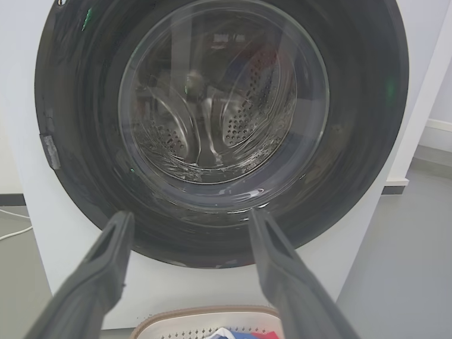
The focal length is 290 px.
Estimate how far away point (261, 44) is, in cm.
39.6
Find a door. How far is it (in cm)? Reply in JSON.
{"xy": [188, 216], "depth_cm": 48.5}
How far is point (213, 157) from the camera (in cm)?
49.9
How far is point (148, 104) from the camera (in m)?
0.427
